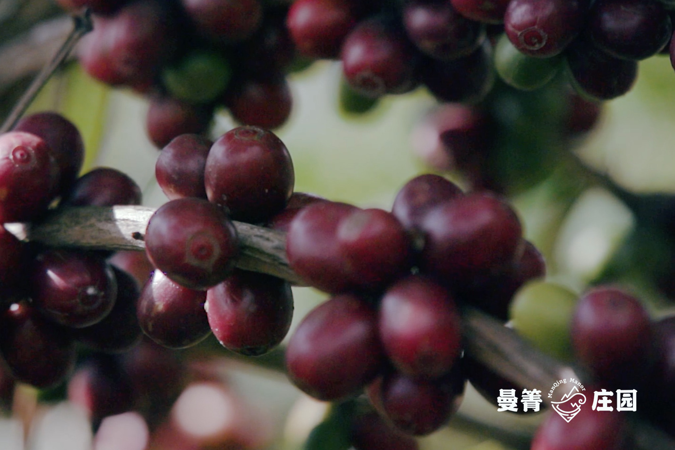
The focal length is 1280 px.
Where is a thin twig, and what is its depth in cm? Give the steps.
Pixel: (48, 70)
Opposite edges: (0, 134), (90, 11)
Span in the image = √((90 - 0)² + (134 - 11)²) = 152 px
Real span ≈ 2.8 cm
Distance = focal length · real span / span in the image = 1280 · 2.8 / 152 = 23.6 cm
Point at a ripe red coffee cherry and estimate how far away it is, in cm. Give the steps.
Pixel: (335, 348)
Opposite edges: (309, 394), (364, 301)
Span in the image = √((364 - 309)² + (394 - 301)²) = 108 px
Real span ≈ 1.5 cm
Distance = focal length · real span / span in the image = 1280 · 1.5 / 108 = 17.8 cm
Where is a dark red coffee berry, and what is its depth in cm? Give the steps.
Pixel: (192, 243)
Opposite edges: (152, 215), (231, 270)
Span in the image = √((231 - 152)² + (270 - 215)²) = 96 px
Real span ≈ 1.4 cm
Distance = focal length · real span / span in the image = 1280 · 1.4 / 96 = 18.7 cm
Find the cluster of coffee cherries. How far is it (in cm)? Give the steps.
Pixel: (27, 272)
Opposite edges: (7, 364), (65, 120)
Span in the image = √((65 - 7)² + (364 - 120)²) = 251 px
Real span ≈ 4.2 cm
Distance = focal length · real span / span in the image = 1280 · 4.2 / 251 = 21.4 cm
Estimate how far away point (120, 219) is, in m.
0.200
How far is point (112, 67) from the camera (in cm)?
25.7
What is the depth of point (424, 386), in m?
0.181
